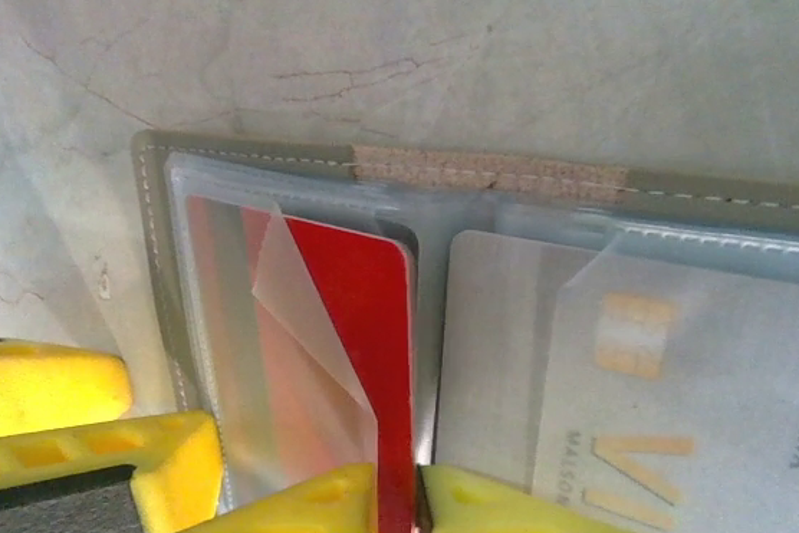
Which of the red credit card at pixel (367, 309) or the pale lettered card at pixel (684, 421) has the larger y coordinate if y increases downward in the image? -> the pale lettered card
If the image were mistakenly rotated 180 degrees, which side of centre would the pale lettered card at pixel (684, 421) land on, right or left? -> left
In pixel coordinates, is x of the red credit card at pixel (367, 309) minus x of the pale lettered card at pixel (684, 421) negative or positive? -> negative
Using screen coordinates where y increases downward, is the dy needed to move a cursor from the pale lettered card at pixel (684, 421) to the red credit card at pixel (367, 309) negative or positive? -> negative
